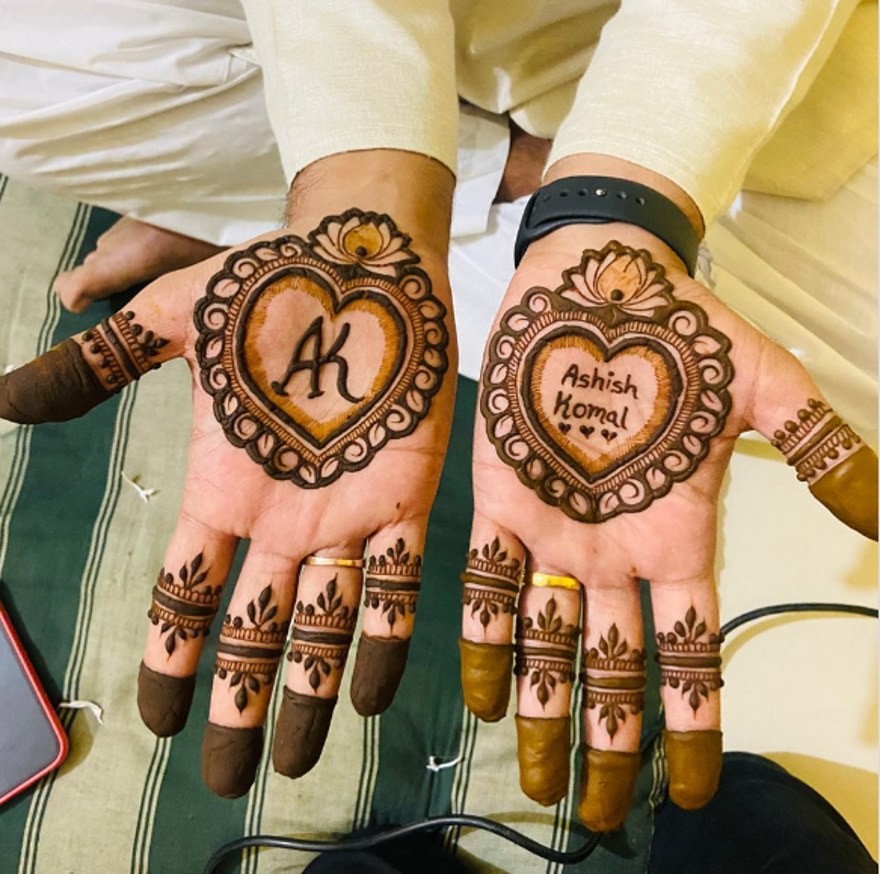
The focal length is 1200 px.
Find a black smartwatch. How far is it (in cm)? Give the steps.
Pixel: (604, 212)
Opposite edges: (526, 204), (693, 227)
Size in pixels = √((693 - 526)² + (227 - 204)²) = 169 px
True size ≈ 6.2 cm
Depth = focal length × true size / size in pixels = 1200 × 6.2 / 169 = 44.0 cm
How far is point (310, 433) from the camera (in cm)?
43.3
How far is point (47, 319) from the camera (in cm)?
58.9
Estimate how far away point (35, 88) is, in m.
0.518
